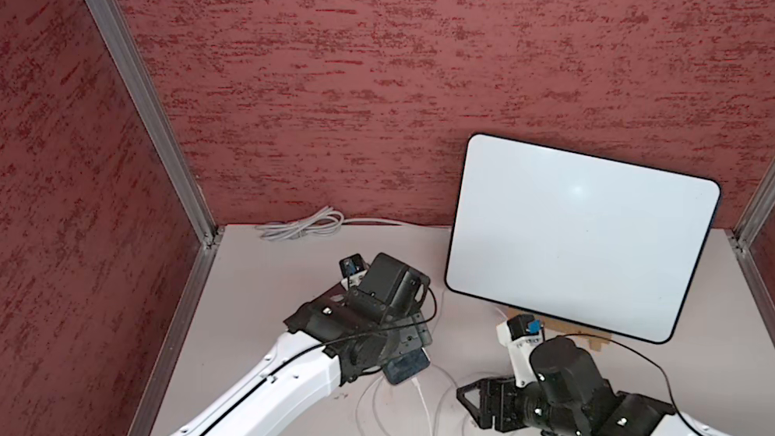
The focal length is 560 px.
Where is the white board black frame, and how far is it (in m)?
(593, 241), 0.918 m
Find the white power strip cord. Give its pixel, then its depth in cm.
(326, 217), 122.0 cm
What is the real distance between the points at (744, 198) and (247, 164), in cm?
104.6
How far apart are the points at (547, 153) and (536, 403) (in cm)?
44.0
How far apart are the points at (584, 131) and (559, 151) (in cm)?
18.0
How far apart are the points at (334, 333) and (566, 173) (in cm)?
53.2
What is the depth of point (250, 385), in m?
0.50
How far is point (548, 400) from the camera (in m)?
0.65
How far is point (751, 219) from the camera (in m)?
1.22
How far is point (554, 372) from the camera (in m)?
0.62
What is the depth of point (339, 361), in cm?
54.1
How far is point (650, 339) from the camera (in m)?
1.00
